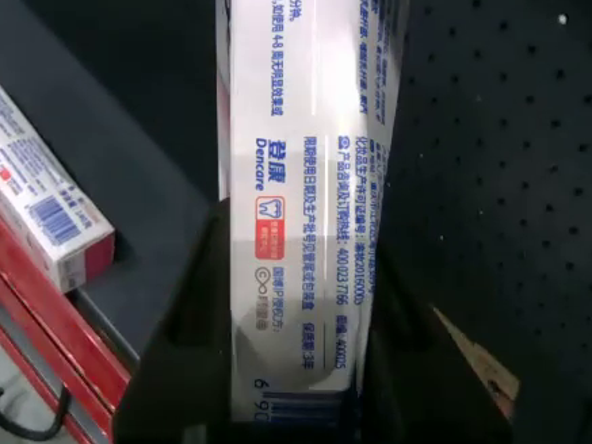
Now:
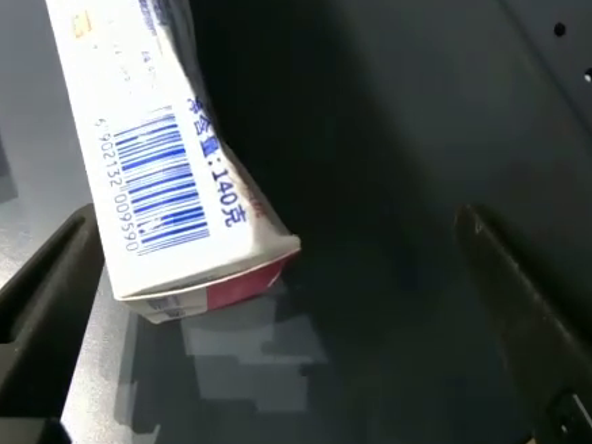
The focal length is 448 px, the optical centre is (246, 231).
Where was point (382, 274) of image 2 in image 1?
hidden
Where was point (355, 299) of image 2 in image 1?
hidden
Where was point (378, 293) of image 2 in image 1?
hidden
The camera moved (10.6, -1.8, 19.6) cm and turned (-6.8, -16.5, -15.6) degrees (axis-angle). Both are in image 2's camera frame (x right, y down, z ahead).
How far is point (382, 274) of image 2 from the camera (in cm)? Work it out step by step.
Same point in image 1: hidden, so can't triangulate
Depth by eye: about 16.6 cm
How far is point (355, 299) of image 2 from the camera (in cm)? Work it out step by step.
Same point in image 1: hidden, so can't triangulate
Depth by eye: about 16.2 cm
